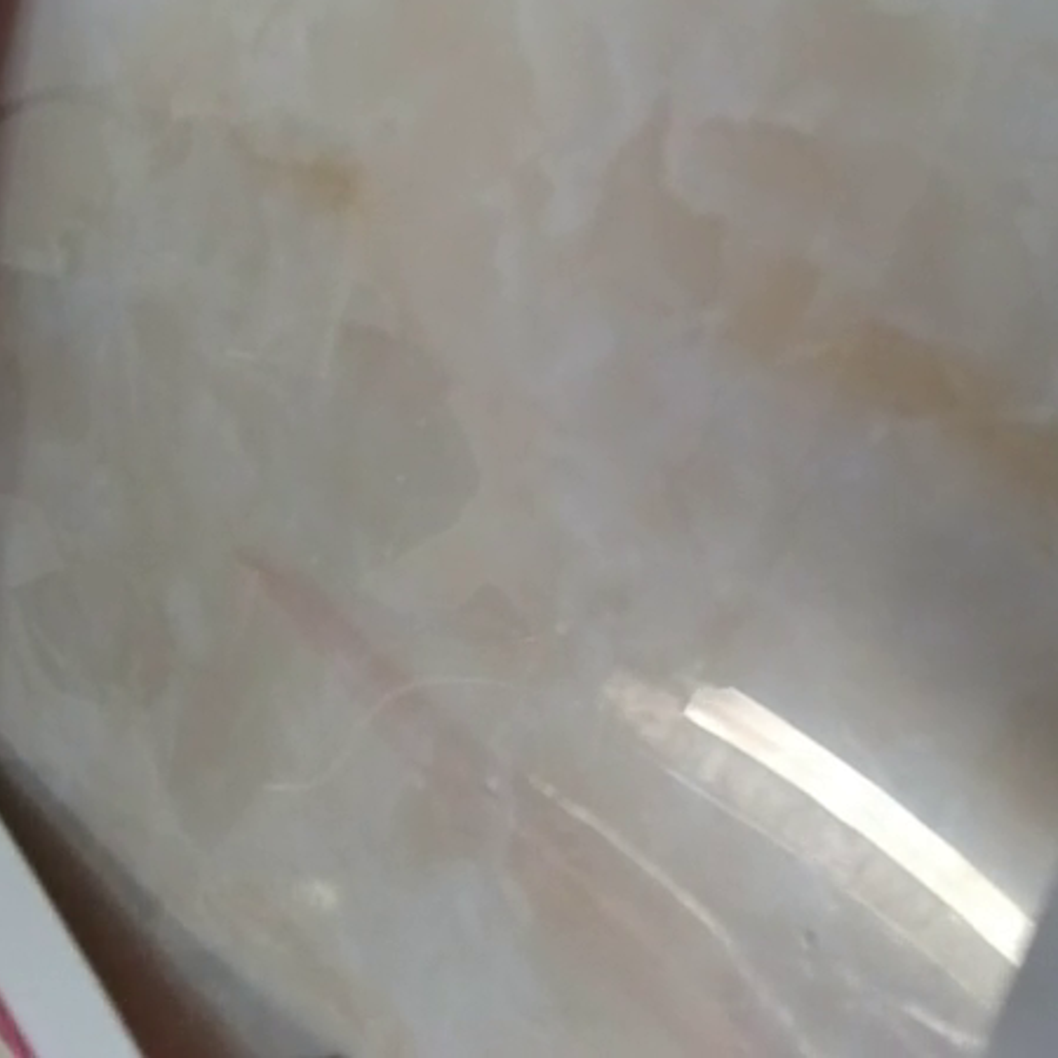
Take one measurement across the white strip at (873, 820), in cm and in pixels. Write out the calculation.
Real size ≈ 4.7 cm
Opposite edges: (700, 690), (1029, 937)
Apparent size = √((1029 - 700)² + (937 - 690)²) = 411 px
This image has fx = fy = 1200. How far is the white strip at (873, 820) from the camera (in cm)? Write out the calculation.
Depth = focal length × real size / apparent size = 1200 × 4.7 / 411 = 13.7 cm
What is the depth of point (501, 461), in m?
0.155
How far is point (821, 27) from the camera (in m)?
0.122
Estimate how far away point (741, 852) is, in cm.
14.0
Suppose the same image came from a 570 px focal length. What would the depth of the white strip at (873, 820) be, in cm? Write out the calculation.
Depth = focal length × real size / apparent size = 570 × 4.7 / 411 = 6.5 cm
